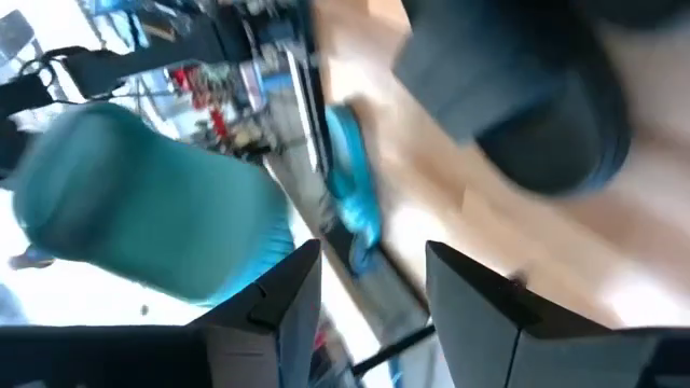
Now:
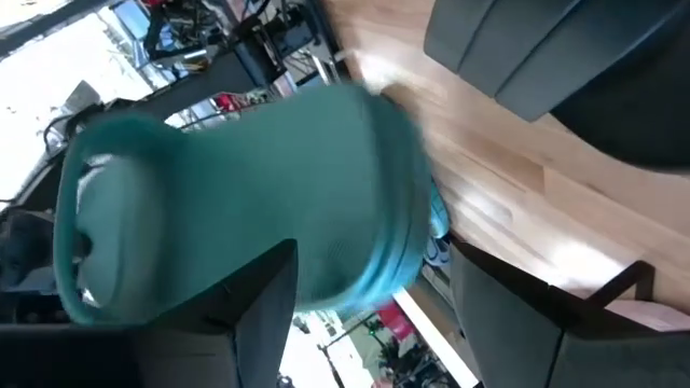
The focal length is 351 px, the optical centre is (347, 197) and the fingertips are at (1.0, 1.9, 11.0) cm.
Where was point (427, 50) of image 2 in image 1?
[397, 73]
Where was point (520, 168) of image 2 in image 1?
[447, 187]
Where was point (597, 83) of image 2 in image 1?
[513, 126]
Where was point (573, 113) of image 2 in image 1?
[494, 146]
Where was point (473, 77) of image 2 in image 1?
[425, 100]
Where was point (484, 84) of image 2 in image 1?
[431, 107]
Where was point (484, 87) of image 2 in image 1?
[430, 110]
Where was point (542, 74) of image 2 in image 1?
[471, 108]
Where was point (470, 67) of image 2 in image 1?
[424, 92]
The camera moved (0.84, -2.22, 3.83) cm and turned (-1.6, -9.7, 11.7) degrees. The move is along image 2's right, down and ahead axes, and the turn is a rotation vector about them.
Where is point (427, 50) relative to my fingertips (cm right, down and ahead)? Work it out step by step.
Same point in image 1: (397, 73)
Lens distortion: small, but the point shifts too little to triangulate reliably
Depth: about 19.6 cm
Right of the camera = (x - centre x) * depth / focal length = (427 - 347) * 19.6 / 351 = 4.5 cm
Down from the camera = (y - centre y) * depth / focal length = (50 - 197) * 19.6 / 351 = -8.2 cm
From the fingertips = (right, down, depth) - fingertips = (4.5, -8.2, 19.6) - (1.0, 1.9, 11.0) = (3.5, -10.1, 8.6) cm
Would closing now pinch that exact spot? no
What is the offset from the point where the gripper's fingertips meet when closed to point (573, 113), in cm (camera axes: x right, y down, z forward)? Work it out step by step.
Same point in image 1: (494, 146)
Lens distortion: small
With the camera's turn undone = (494, 146) rotated by (1.6, 9.7, -11.7) degrees = (554, 93)
Shift in y = 93 - 113 = -20 px
Pixels from centre = 93 - 197 = -104 px
Depth = (focal length * move down - pixels from centre * move ahead) / shift = (351 * (-2.22) - (-104) * 3.83) / (-20) = (-779.22 - (-398.32)) / (-20) = -380.9 / (-20) = 19.0 cm
Right of the camera = (x - centre x) * depth / focal length = (573 - 347) * 19.0 / 351 = 12.2 cm
Down from the camera = (y - centre y) * depth / focal length = (113 - 197) * 19.0 / 351 = -4.5 cm
From the fingertips = (right, down, depth) - fingertips = (12.2, -4.5, 19.0) - (1.0, 1.9, 11.0) = (11.2, -6.4, 8.0) cm
Would closing now pinch that exact spot? no
